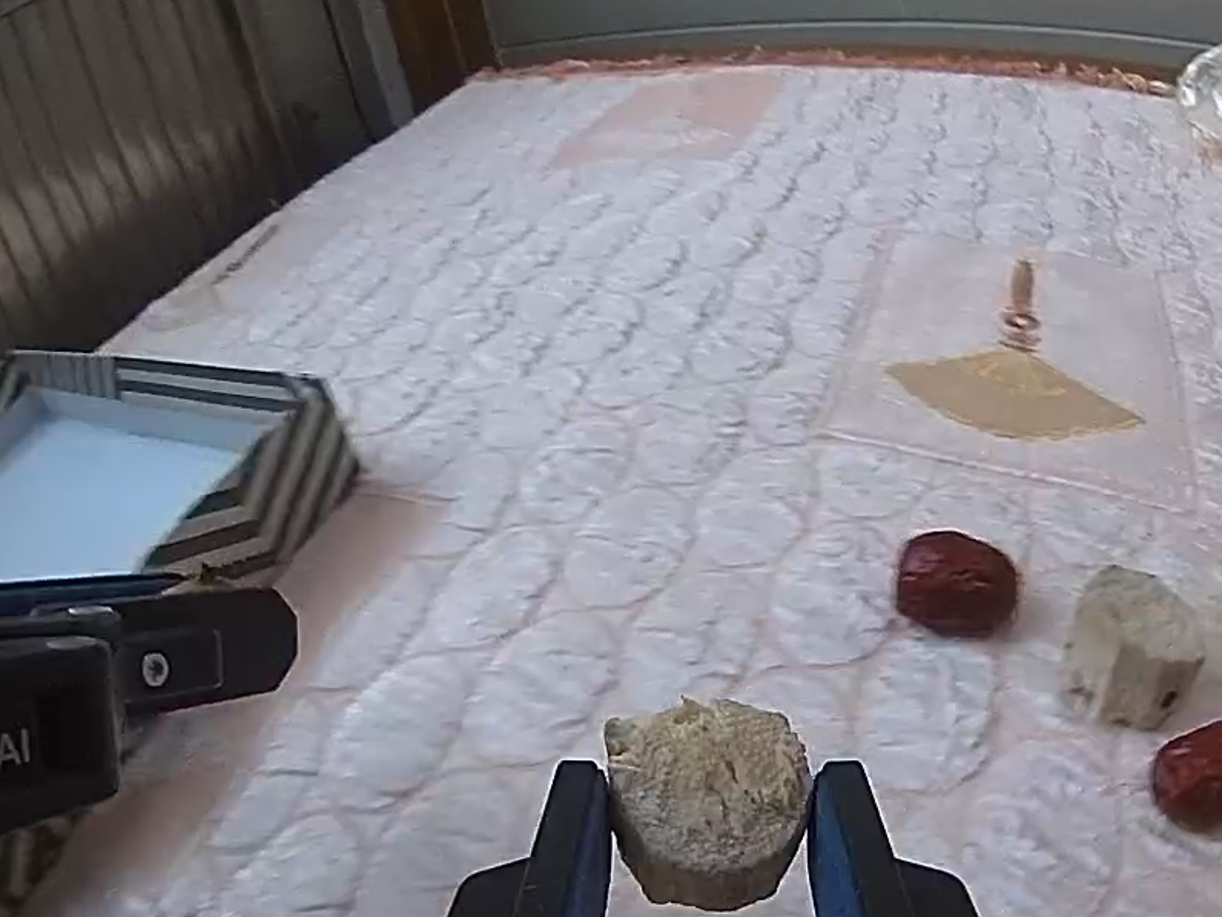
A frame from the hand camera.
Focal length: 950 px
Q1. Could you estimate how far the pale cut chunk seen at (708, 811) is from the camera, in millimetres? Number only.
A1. 109

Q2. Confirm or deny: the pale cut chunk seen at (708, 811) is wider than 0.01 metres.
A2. yes

